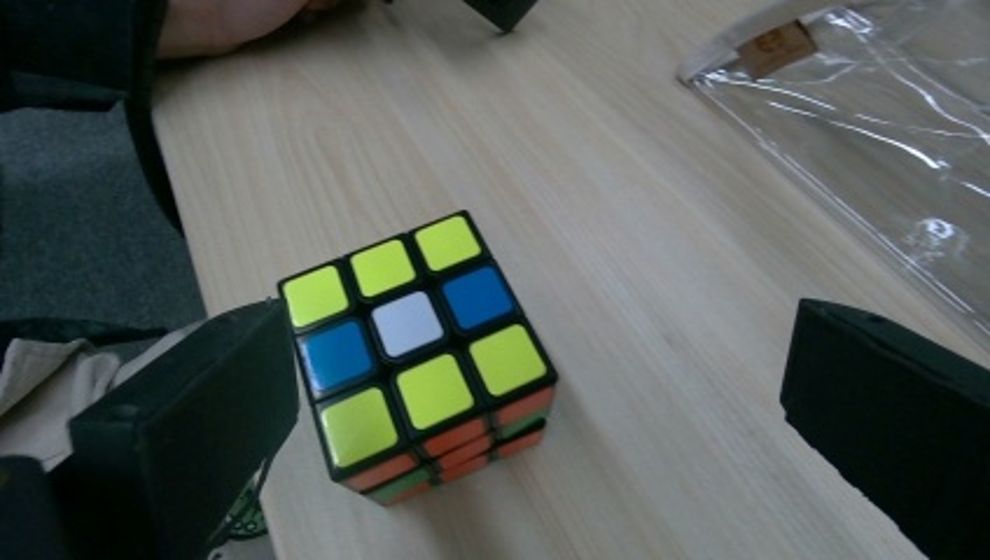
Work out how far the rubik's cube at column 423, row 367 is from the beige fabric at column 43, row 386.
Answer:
around 23.4 cm
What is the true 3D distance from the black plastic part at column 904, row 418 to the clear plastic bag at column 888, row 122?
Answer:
around 22.2 cm
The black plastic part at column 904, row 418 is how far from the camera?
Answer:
around 7.5 cm
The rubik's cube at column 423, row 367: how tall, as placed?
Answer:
around 5.7 cm
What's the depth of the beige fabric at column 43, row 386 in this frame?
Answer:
around 24.1 cm
